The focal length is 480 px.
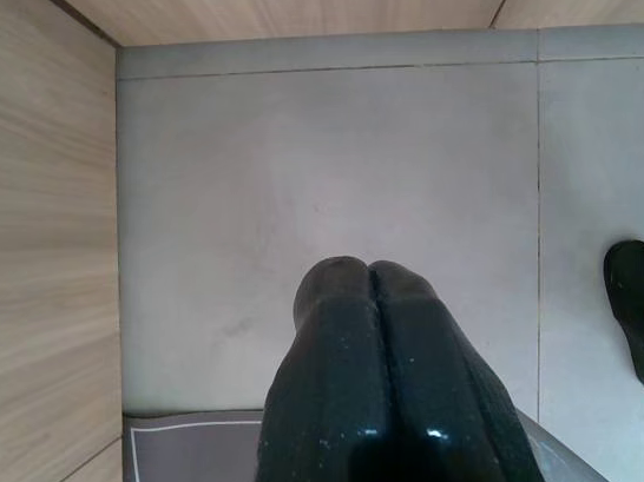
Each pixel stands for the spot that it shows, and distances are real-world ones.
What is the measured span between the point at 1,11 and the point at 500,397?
541 millimetres

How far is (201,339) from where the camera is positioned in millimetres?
659

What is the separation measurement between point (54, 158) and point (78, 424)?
29.8cm

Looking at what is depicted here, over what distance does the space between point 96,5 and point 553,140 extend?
1.840ft

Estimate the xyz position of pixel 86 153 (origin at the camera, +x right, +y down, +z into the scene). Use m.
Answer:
(-0.279, -0.104, 0.575)

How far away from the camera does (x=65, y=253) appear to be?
1.740 feet

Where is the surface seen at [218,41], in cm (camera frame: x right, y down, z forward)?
(-13.7, -26.5, 64.2)

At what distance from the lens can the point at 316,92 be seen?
2.076 ft

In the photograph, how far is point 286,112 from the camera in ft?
2.093

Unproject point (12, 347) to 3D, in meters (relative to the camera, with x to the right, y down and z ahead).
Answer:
(-0.287, 0.098, 0.445)

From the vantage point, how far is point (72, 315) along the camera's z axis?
53.9 centimetres

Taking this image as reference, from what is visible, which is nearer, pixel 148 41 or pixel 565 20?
pixel 565 20

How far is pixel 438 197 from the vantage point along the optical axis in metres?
0.622

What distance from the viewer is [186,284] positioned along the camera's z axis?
659 mm

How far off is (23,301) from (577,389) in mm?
646

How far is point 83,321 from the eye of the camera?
560 millimetres

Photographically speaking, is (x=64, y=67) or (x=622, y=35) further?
(x=622, y=35)

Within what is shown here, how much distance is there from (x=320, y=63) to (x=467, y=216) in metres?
0.278

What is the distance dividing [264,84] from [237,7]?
0.395 feet

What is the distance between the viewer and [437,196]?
2.041 ft
